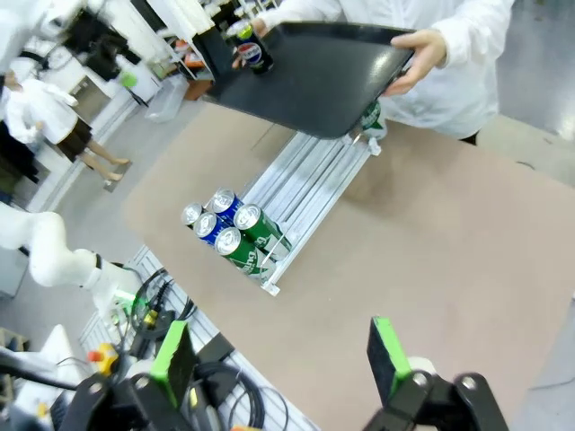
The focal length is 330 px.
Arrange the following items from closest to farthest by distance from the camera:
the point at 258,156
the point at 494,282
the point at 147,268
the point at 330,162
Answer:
the point at 494,282, the point at 330,162, the point at 258,156, the point at 147,268

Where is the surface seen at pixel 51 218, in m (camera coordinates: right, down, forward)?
(-0.656, -0.010, 0.739)

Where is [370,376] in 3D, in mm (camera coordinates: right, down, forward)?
(130, 243, 463)

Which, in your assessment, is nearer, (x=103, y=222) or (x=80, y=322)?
(x=80, y=322)

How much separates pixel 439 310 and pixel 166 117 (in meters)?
3.417

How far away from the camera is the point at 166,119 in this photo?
3.270 m

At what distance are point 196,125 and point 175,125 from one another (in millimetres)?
2414

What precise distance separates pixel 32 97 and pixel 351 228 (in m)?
3.034

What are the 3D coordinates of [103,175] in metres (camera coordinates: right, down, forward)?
(-2.020, -0.511, 3.160)

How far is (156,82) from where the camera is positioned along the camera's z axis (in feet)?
12.651

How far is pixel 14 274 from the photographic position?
11.303 ft

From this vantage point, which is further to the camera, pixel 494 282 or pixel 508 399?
pixel 494 282

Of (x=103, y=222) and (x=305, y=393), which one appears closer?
(x=305, y=393)

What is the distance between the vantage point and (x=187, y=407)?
0.696 m

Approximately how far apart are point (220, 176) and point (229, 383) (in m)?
0.531

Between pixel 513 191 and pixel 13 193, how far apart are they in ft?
16.290

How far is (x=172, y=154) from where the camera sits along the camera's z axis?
103.6 centimetres

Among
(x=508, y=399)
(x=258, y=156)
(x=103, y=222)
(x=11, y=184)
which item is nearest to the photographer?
(x=508, y=399)

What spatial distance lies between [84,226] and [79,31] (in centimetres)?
336.8

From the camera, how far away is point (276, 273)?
0.618 meters

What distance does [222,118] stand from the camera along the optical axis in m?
1.015

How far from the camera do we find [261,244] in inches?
22.07

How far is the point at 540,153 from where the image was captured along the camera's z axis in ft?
4.468
